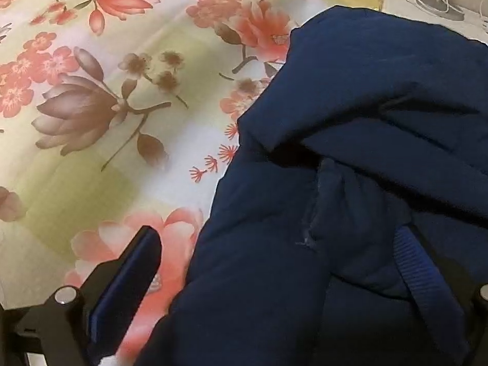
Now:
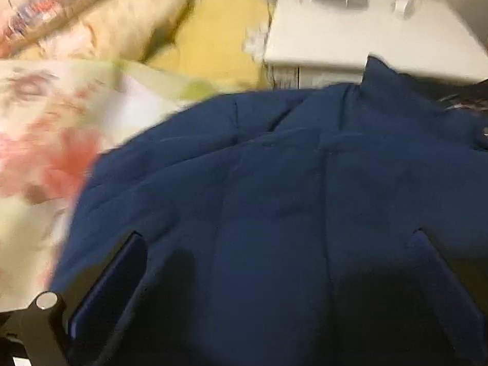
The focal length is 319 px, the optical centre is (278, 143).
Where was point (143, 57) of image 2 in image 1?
hidden
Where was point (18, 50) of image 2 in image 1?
out of view
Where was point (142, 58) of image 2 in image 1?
hidden
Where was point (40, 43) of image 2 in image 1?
out of view
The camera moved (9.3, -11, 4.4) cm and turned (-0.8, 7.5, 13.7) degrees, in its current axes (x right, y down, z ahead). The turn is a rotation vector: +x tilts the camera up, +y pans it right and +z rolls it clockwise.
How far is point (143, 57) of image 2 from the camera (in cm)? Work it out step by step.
Match in image 1: hidden, so can't triangulate
Depth by eye ≈ 60.1 cm
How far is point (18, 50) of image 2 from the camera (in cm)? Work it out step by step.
Match in image 1: out of view, so can't triangulate
Depth by eye ≈ 52.3 cm
